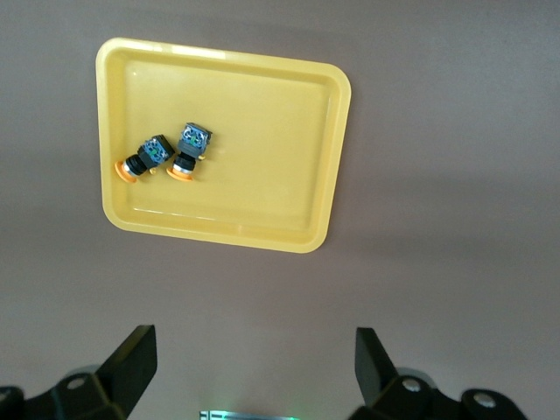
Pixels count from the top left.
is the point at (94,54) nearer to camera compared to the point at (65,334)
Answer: Yep.
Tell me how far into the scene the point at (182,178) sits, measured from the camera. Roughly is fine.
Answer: Approx. 48 cm.
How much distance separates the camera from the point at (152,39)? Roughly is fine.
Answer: Approx. 45 cm.
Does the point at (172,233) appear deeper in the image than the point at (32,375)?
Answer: Nope.
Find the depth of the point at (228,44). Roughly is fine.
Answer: Approx. 45 cm.
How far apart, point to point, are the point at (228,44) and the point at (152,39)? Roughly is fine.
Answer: Approx. 10 cm.
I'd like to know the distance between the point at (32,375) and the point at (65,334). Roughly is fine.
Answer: Approx. 13 cm.
